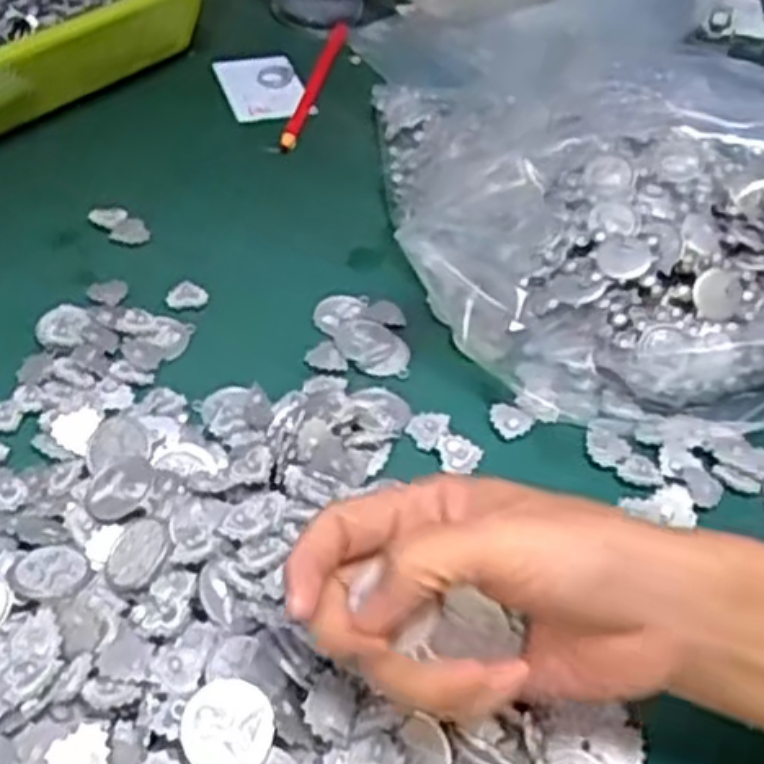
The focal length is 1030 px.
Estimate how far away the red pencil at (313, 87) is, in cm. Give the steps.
Edge pixels: (344, 23), (283, 151)
True size parallel to the image plane: about 9.6 cm
Apparent size = sqrt((344 - 283)^2 + (151 - 23)^2) = 142 px
Distance = focal length * true size / apparent size = 1030 * 9.6 / 142 = 69.6 cm
